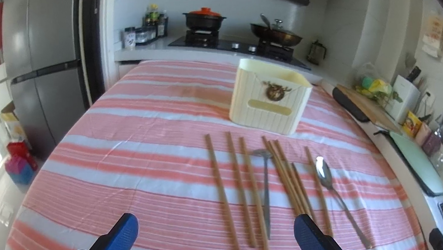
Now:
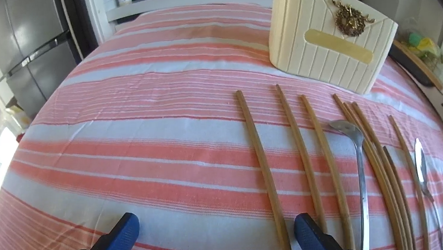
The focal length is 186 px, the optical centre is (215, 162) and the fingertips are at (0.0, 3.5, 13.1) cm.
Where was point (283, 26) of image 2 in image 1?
[236, 97]
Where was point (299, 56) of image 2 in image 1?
[244, 115]
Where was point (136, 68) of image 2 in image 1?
[149, 113]
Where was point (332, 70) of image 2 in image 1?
[265, 121]
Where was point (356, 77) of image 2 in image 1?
[281, 125]
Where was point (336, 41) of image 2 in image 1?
[266, 105]
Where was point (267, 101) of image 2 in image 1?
[222, 140]
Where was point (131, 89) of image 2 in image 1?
[149, 126]
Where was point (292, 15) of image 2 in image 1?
[241, 91]
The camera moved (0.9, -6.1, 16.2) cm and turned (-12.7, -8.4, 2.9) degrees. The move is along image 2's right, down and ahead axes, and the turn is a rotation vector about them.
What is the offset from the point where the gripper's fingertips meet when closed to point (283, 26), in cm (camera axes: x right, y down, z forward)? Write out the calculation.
Match in image 1: (236, 97)
Lens distortion: too large to triangulate
Depth by eye ≈ 16.0 cm
Right of the camera ≈ 7.8 cm
Down from the camera ≈ -15.4 cm
From the fingertips = (right, down, depth) − fingertips = (7.8, -15.4, 16.0) − (0.0, 3.5, 13.1) = (7.8, -18.9, 2.9) cm
If I closed now, would that point be between the fingertips? no
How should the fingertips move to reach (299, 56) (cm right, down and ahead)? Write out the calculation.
Match in image 1: (244, 115)
Lens distortion: too large to triangulate
Depth by eye ≈ 17.8 cm
Right of the camera ≈ 9.9 cm
Down from the camera ≈ -12.4 cm
From the fingertips = (right, down, depth) − fingertips = (9.9, -12.4, 17.8) − (0.0, 3.5, 13.1) = (9.9, -15.9, 4.7) cm
If I closed now, would that point be between the fingertips? no
